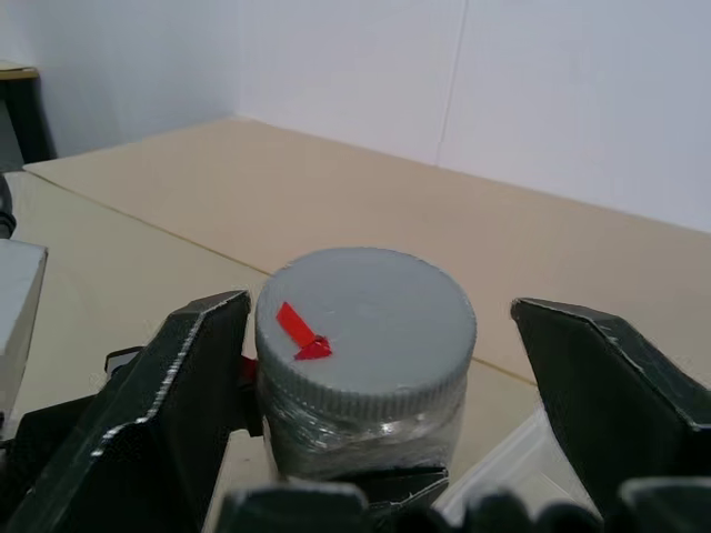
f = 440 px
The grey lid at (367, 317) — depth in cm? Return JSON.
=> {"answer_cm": 8.2}
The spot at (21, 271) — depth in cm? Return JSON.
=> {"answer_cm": 9.4}
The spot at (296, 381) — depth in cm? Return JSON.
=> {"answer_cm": 7.2}
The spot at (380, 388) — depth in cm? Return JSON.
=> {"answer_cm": 6.9}
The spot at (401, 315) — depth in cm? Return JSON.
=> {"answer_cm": 8.7}
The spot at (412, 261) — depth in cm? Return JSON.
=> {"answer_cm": 10.2}
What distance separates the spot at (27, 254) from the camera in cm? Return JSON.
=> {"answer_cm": 9.3}
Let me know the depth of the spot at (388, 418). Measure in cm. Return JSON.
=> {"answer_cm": 7.2}
